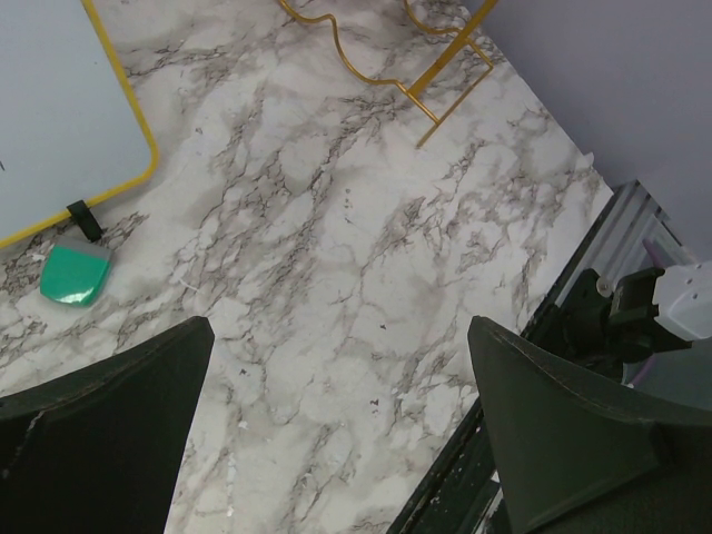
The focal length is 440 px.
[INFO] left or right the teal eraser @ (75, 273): left
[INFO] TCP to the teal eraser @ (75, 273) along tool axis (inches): 5.6
